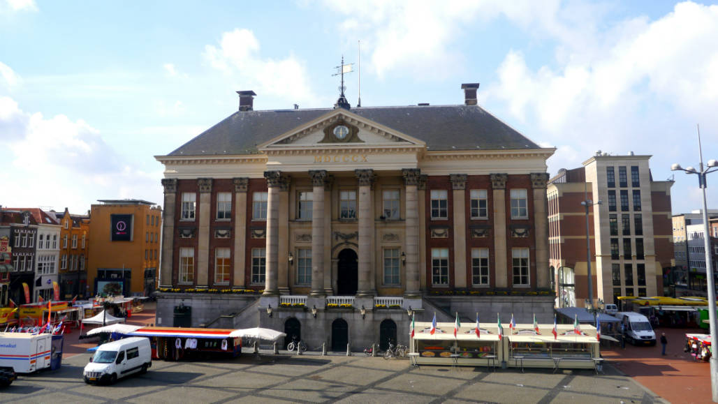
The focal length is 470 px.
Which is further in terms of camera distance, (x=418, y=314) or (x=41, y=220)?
(x=41, y=220)

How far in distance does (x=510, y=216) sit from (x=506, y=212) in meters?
0.49

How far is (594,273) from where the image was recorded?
201 ft

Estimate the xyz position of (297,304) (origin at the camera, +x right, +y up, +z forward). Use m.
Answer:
(-4.55, -7.64, 34.97)

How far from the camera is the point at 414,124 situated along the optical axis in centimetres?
4231

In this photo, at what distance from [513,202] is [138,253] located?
2190 inches

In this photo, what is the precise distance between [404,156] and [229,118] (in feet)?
62.8

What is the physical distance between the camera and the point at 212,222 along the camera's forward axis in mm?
40750

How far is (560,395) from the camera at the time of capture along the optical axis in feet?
74.2

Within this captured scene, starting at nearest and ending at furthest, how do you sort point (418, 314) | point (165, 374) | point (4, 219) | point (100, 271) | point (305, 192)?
point (165, 374) < point (418, 314) < point (305, 192) < point (4, 219) < point (100, 271)

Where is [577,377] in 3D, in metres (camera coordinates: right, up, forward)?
(12.35, -9.89, 26.52)

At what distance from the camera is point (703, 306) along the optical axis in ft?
149

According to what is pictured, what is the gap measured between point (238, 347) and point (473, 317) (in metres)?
18.0

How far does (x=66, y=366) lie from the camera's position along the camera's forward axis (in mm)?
29234

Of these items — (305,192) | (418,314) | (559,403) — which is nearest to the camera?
(559,403)

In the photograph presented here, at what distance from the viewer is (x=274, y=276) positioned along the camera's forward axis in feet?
119

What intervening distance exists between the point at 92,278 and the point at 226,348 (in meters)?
49.7

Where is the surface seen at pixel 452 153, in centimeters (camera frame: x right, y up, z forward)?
(766, 393, 3831)

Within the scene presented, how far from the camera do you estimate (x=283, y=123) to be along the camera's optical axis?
44.1 metres

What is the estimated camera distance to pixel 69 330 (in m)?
44.2

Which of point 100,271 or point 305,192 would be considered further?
point 100,271

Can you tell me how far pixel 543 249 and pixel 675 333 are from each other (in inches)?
669

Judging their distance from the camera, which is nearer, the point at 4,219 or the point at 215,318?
the point at 215,318
